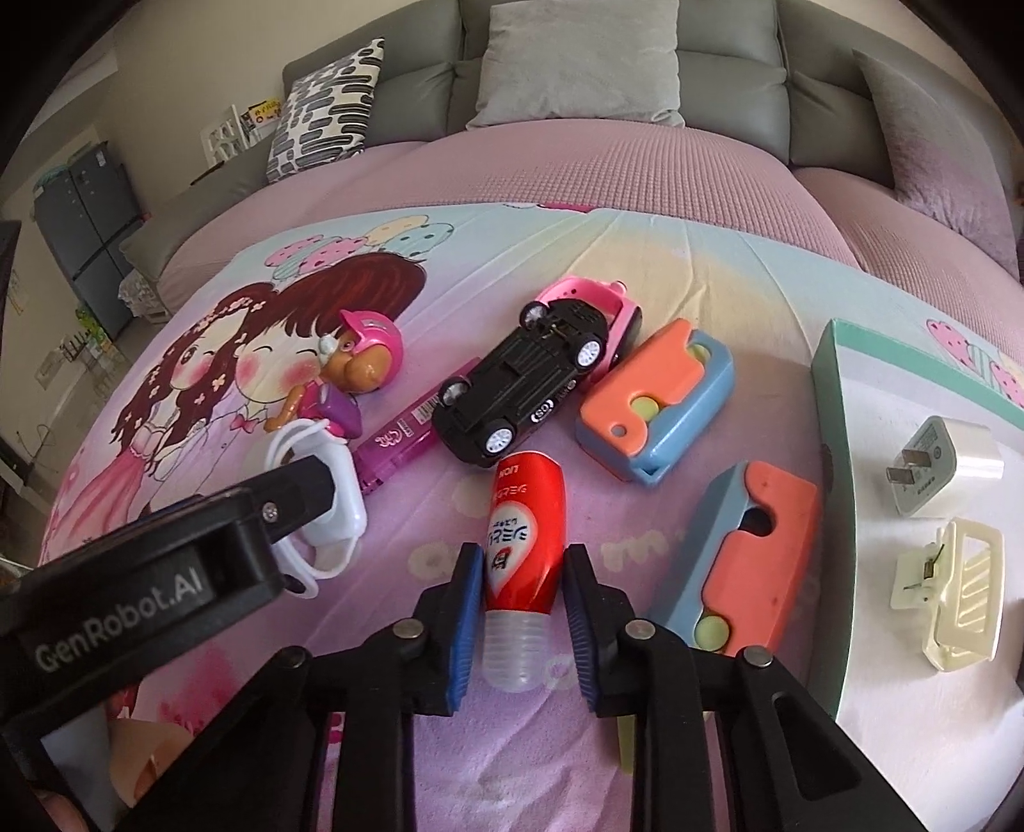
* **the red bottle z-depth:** 11.5 cm
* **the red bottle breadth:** 2.1 cm
